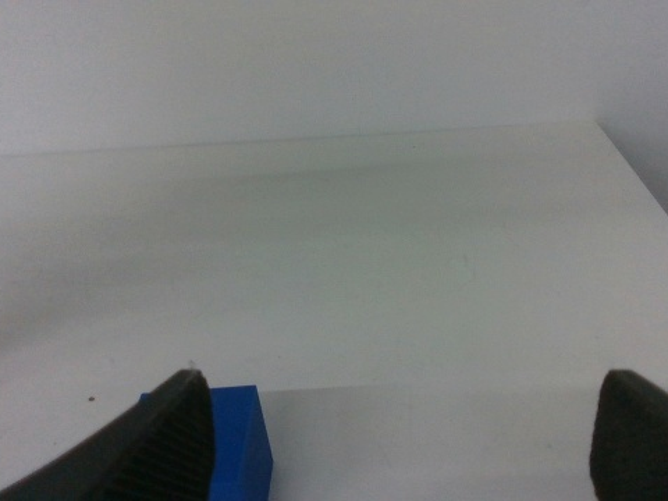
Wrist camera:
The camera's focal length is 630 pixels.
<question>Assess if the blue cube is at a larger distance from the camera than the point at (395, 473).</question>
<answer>no</answer>
